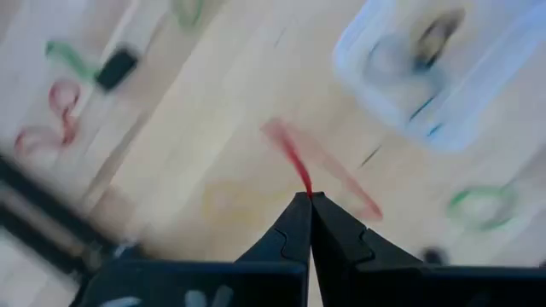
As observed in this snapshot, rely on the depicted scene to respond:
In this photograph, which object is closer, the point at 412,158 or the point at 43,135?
the point at 412,158

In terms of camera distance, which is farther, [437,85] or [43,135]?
[43,135]

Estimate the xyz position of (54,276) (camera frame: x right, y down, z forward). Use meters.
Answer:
(-0.303, 0.164, 0.373)

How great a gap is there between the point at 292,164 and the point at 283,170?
1.2 centimetres

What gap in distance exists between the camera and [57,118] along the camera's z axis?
1.140 feet

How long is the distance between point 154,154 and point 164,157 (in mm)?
13

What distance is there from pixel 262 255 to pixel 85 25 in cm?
39.7

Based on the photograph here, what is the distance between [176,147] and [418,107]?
284 mm

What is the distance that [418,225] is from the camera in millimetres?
320

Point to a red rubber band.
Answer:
(294, 162)

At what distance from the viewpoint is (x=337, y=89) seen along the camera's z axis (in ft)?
1.02

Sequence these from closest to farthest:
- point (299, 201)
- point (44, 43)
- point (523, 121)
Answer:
point (299, 201) → point (523, 121) → point (44, 43)

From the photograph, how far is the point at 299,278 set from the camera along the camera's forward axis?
0.115ft

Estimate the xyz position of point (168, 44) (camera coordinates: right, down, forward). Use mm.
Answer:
(-126, -132, 324)

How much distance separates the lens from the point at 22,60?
34.3cm

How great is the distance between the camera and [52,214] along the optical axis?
0.35 meters

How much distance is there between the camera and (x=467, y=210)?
12.29 inches

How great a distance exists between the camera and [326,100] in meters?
0.31
